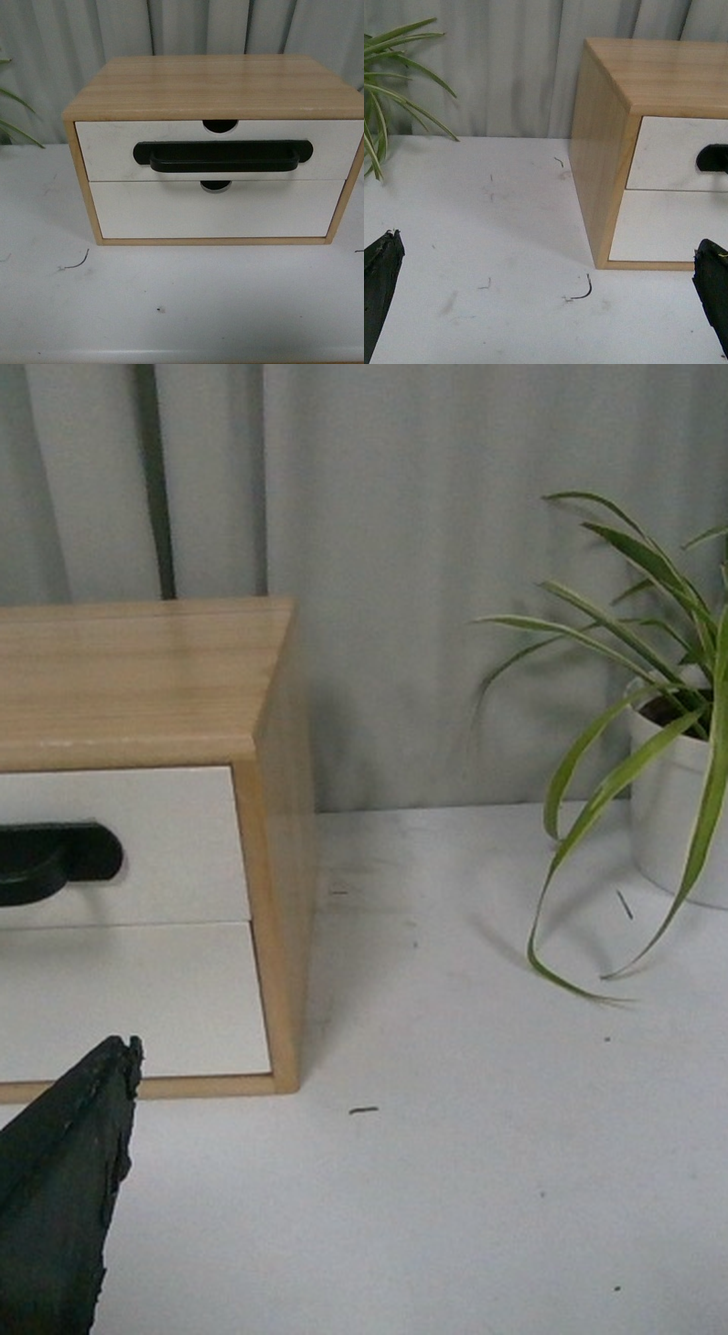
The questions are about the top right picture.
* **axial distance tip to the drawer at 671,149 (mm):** 222
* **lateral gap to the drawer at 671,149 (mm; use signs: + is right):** 142
